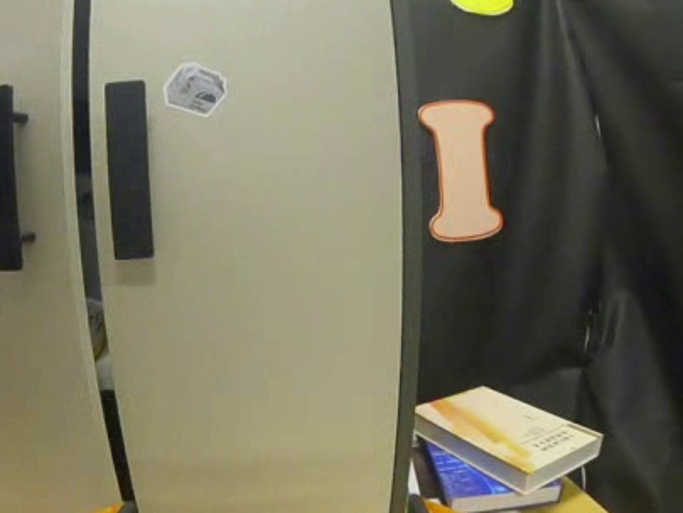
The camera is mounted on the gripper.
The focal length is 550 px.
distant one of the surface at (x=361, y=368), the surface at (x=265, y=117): The surface at (x=361, y=368)
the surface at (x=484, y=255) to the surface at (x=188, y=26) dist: 83.5 centimetres
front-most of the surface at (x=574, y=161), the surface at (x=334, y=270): The surface at (x=334, y=270)
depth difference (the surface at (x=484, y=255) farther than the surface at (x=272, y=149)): 67.7 centimetres
